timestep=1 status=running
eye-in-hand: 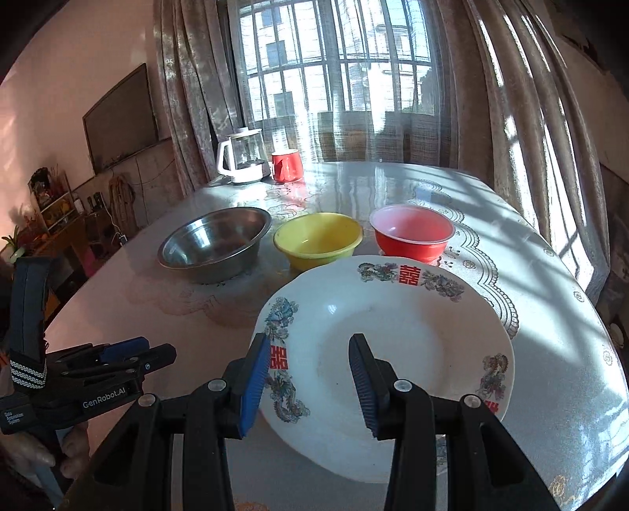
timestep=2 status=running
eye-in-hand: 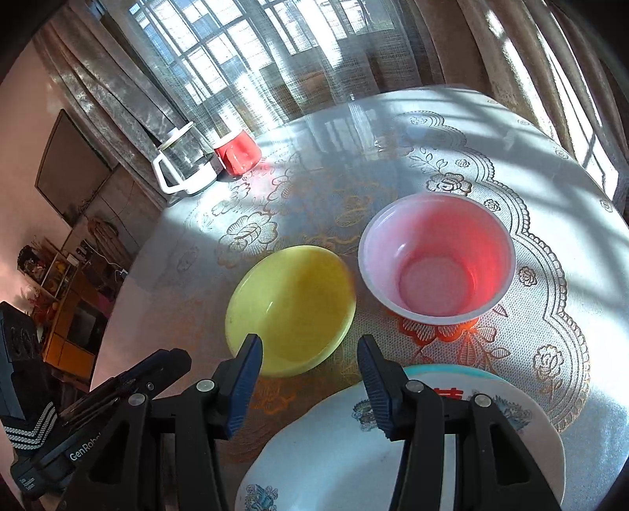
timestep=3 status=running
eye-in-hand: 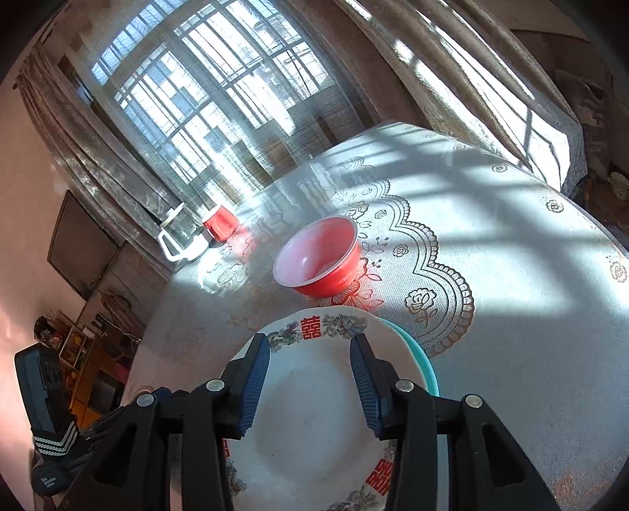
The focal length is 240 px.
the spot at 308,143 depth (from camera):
37.6 inches
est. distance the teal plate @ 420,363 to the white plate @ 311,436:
4.2 inches
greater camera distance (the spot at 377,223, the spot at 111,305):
the spot at 111,305
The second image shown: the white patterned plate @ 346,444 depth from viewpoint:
4.5 inches
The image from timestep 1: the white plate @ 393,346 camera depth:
7.3 inches
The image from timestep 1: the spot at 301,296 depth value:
8.1 inches
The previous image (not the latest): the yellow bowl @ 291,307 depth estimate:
9.0 inches
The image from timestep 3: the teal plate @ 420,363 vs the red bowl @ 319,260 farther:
the red bowl
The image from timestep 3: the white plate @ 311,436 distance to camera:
6.5 inches
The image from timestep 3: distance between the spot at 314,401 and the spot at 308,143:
40.6 inches
